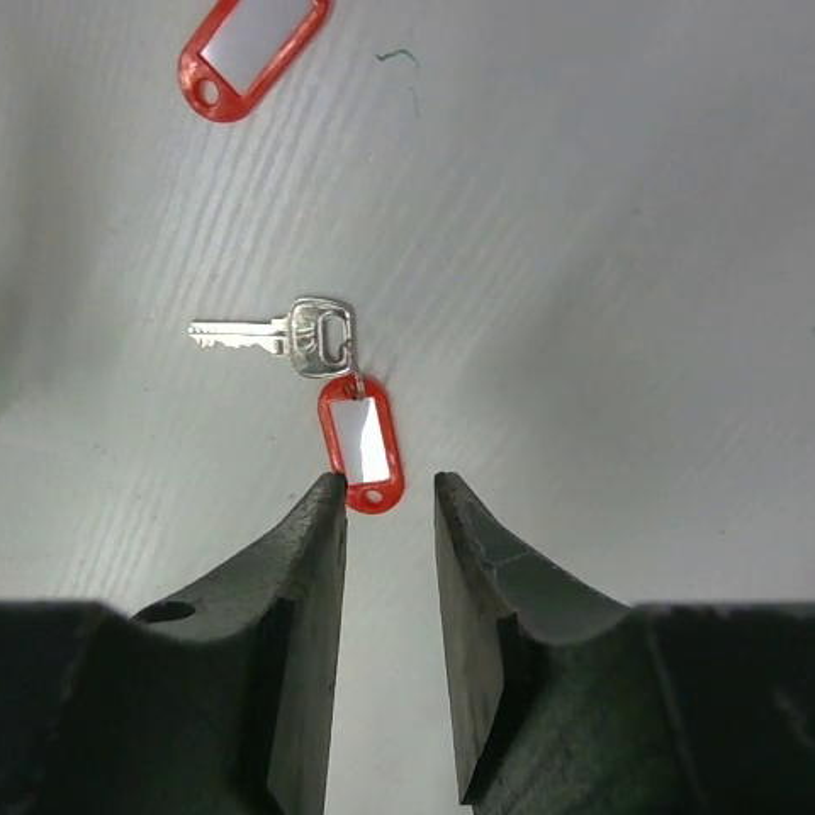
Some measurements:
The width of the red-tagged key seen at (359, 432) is 0.02 meters.
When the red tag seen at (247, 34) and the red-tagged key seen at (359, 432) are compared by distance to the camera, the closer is the red tag.
